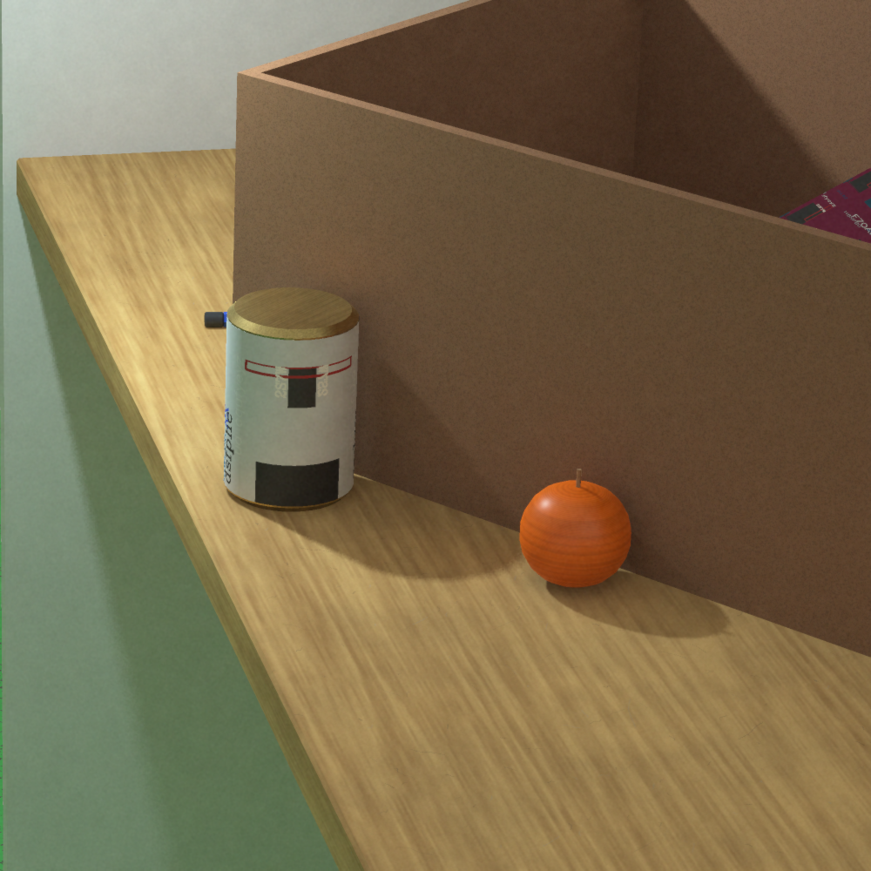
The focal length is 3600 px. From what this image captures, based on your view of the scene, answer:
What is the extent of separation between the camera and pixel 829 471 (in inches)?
73.40

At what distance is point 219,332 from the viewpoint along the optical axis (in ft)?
7.47

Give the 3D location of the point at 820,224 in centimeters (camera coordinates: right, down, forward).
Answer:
(23.0, -12.6, 215.0)

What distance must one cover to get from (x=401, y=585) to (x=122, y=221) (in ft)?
1.98

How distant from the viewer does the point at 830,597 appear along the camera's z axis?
1.89 m

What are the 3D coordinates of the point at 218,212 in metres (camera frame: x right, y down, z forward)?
(-0.150, -0.154, 2.488)

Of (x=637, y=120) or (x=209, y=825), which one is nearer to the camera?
(x=637, y=120)

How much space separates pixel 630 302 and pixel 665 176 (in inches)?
18.39

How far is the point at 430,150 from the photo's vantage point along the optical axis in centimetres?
197.2

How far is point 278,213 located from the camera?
2.06m

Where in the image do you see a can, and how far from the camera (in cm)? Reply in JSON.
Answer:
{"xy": [290, 399], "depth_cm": 199.3}

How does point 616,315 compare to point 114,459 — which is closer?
point 616,315

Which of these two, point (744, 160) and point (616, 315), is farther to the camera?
point (744, 160)

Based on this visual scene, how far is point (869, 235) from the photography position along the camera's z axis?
2.16m

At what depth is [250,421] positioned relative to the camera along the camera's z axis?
2.01m

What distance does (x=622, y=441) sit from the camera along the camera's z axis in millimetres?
1946

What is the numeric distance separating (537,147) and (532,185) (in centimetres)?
35.9

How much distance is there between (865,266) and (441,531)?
31.9 cm
